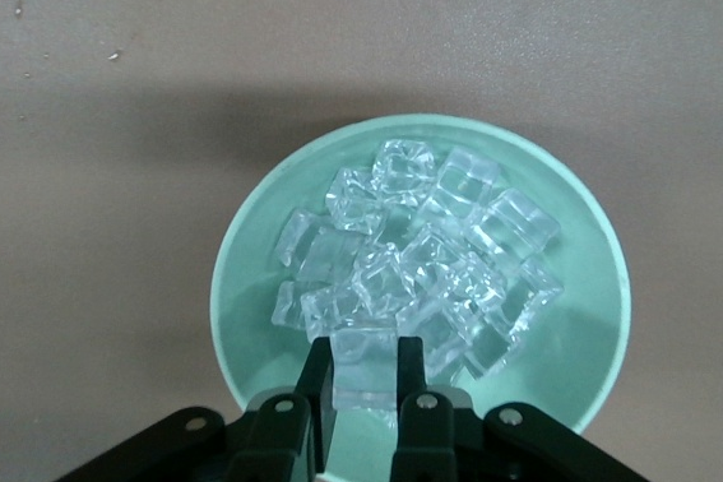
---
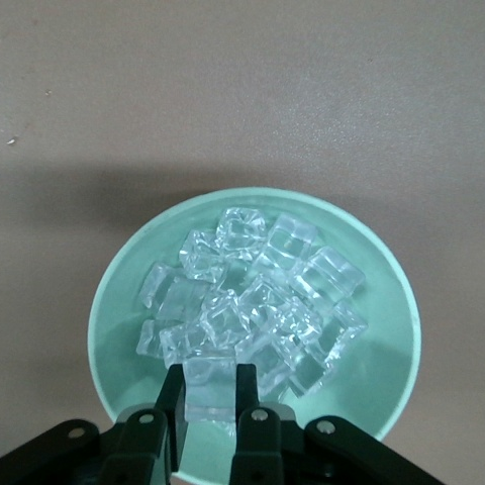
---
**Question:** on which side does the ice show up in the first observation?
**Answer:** Right

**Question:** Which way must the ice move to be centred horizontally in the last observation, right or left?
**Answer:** Left

